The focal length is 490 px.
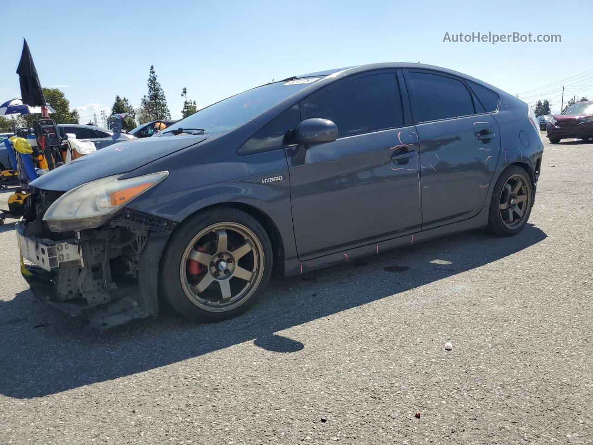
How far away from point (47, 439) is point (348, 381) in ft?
4.48

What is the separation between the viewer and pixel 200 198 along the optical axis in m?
3.02

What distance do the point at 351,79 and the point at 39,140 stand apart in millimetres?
5163

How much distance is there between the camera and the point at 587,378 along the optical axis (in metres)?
2.35

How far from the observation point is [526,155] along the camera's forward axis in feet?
15.8

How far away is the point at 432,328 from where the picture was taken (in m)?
2.97

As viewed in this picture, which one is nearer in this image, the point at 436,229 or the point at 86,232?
the point at 86,232

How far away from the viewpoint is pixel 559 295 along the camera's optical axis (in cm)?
340

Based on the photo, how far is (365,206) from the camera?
3.69 meters

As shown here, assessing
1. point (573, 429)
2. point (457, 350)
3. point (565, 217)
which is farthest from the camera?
point (565, 217)

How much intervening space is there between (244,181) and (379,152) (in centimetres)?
117

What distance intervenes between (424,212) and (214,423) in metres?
2.60

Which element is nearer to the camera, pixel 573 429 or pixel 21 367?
pixel 573 429

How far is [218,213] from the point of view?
3098 mm

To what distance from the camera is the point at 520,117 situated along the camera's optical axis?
16.0ft

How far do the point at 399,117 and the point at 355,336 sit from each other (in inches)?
76.0

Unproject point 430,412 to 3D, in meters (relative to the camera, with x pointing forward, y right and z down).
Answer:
(2.13, 0.58, 0.83)

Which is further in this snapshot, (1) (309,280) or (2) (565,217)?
(2) (565,217)

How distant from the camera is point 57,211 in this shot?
288 cm

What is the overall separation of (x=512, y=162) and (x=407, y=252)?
134 centimetres

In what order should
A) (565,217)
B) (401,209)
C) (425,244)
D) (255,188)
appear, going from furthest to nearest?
(565,217)
(425,244)
(401,209)
(255,188)

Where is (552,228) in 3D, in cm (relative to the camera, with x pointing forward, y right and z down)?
(523, 275, 7)

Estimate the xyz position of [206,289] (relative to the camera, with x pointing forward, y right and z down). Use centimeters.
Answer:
(328, -60, 45)
